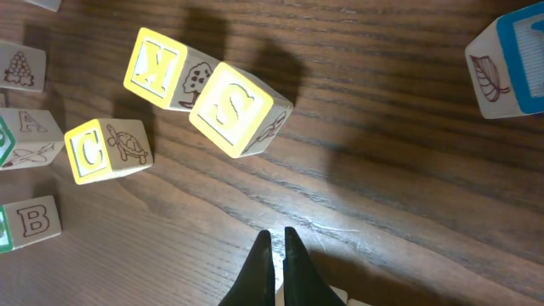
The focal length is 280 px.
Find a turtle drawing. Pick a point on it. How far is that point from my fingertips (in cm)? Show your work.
Where the fingertips would meet: at (268, 253), depth ~ 9.5 cm
Turtle drawing: at (121, 139), depth ~ 15.2 cm
Ahead = object depth - fingertip depth = 15.2 - 9.5 = 5.7 cm
Right of the fingertips ~ -8.2 cm
Down from the fingertips ~ -4.1 cm
Total distance = sqrt(ahead**2 + right**2 + down**2) = sqrt(5.7**2 + (-8.2)**2 + (-4.1)**2) = 10.8 cm
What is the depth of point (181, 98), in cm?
13.0
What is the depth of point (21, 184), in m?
0.22
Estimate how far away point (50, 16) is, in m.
0.20
